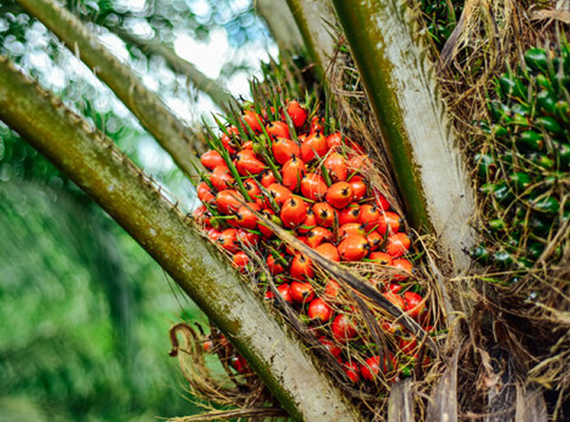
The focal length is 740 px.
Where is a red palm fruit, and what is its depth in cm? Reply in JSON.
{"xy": [293, 173], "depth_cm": 87.7}
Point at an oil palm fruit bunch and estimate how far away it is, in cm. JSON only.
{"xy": [319, 218], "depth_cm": 85.7}
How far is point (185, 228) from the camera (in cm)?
79.5
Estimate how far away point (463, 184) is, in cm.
82.0
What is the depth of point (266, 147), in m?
0.916
